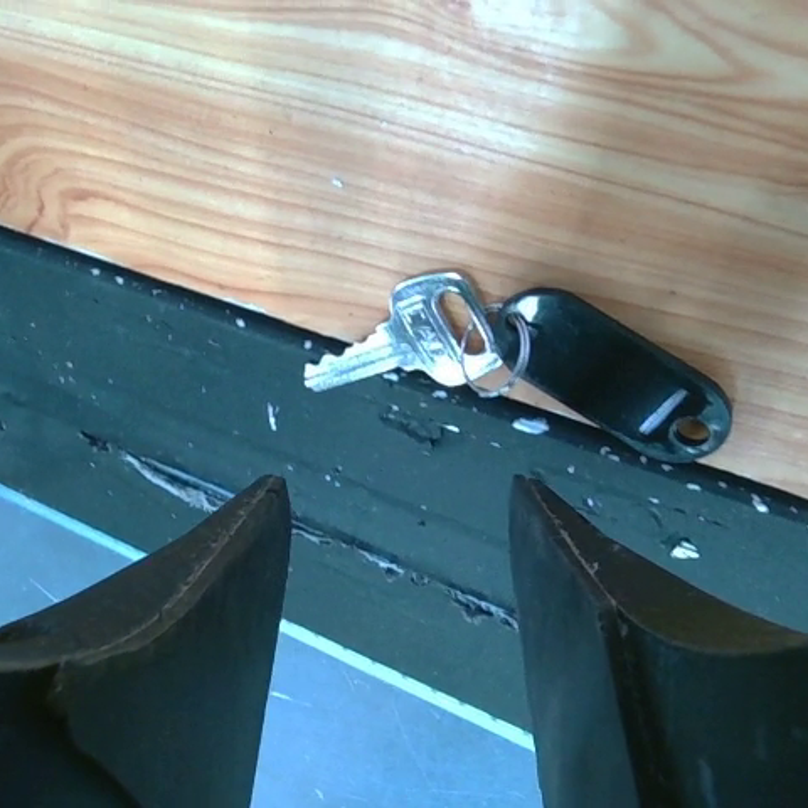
> Give the position of the black key tag in the camera frame (x right, y down, z forward), in mm.
(38, -6, 138)
> With axes x right, y down, z forward, give the vector in mm that goes from the camera to the silver key.
(3, -12, 156)
